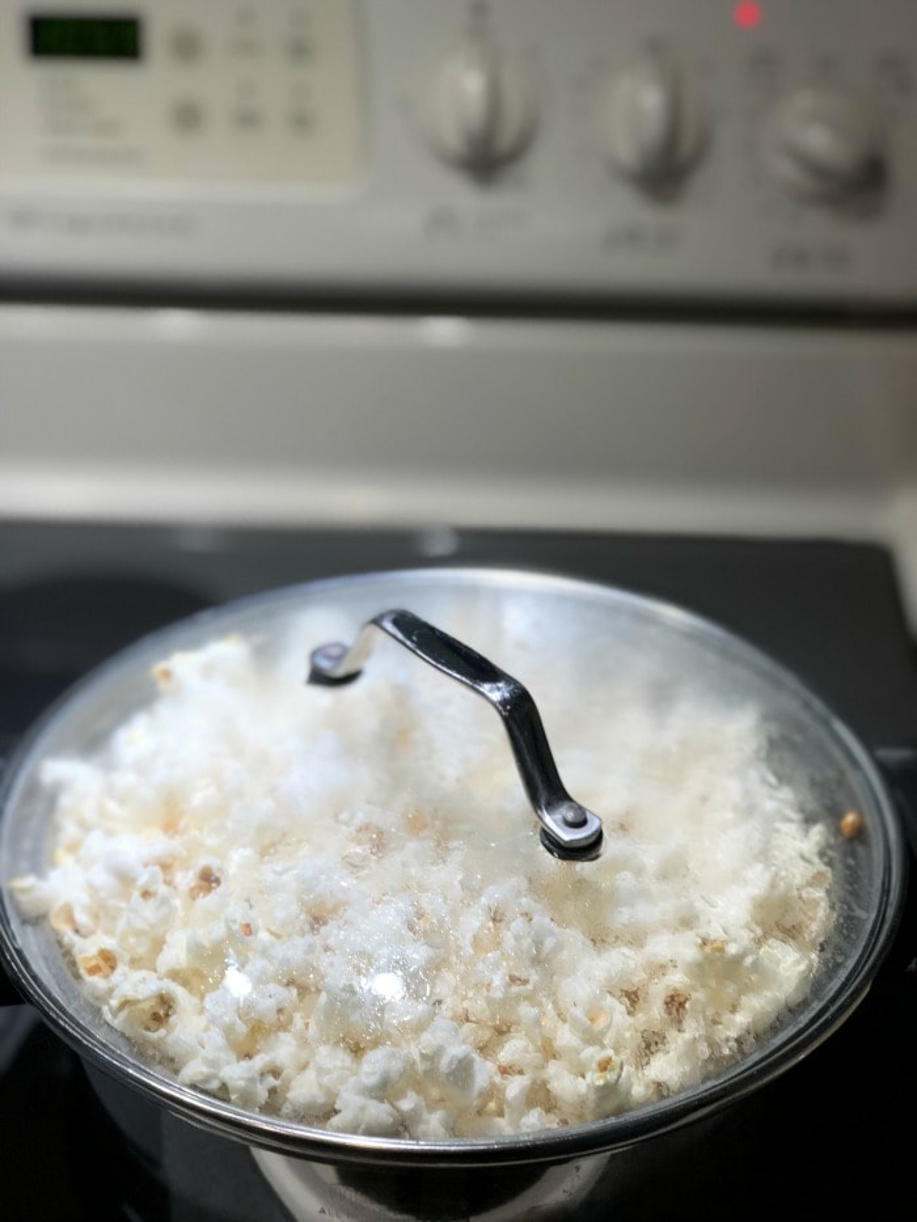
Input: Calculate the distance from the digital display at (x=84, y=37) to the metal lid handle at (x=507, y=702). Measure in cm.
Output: 39.7 centimeters
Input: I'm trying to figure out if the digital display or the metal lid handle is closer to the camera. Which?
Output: The metal lid handle
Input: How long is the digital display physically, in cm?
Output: 4.8 centimeters
